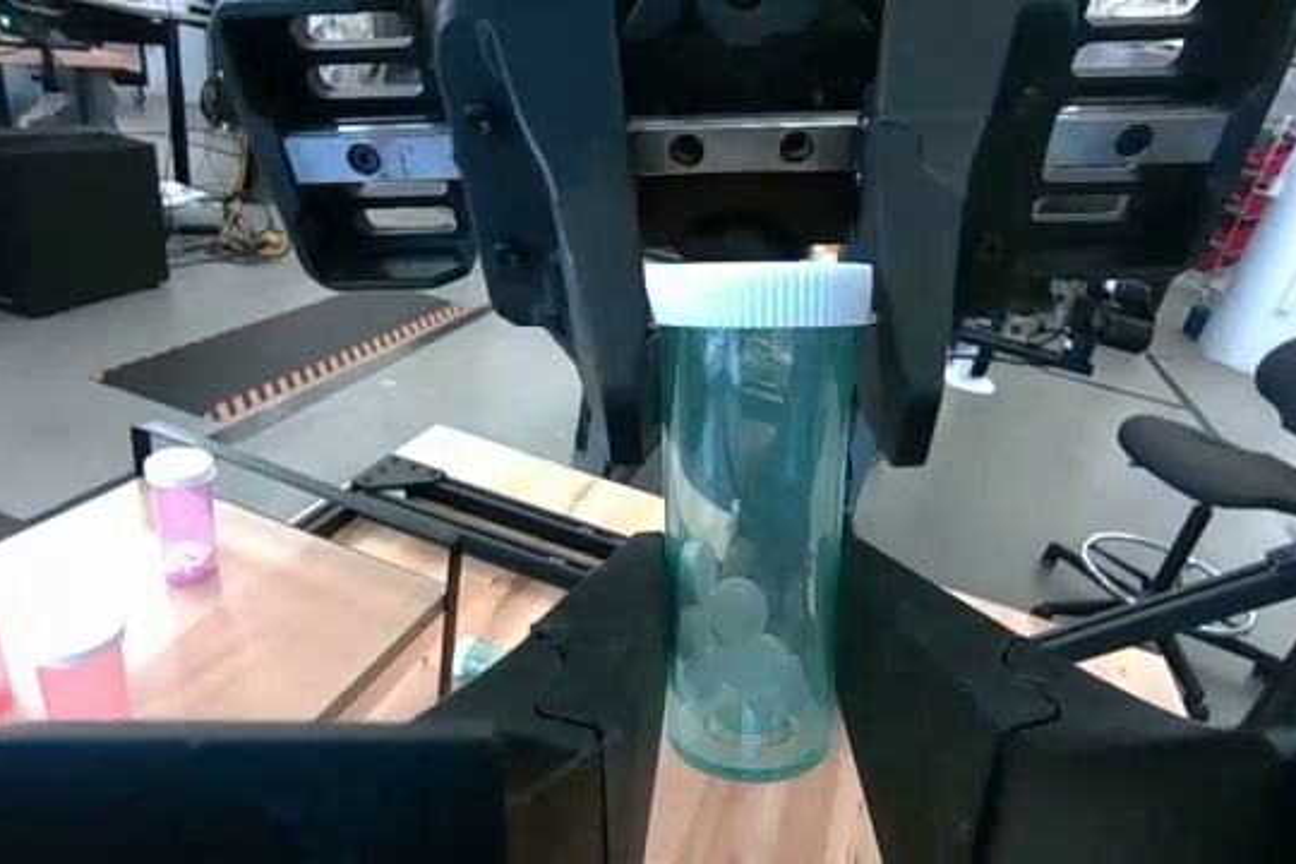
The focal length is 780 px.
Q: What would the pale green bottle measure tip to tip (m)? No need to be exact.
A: 0.06 m
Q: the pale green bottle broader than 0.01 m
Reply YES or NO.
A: YES
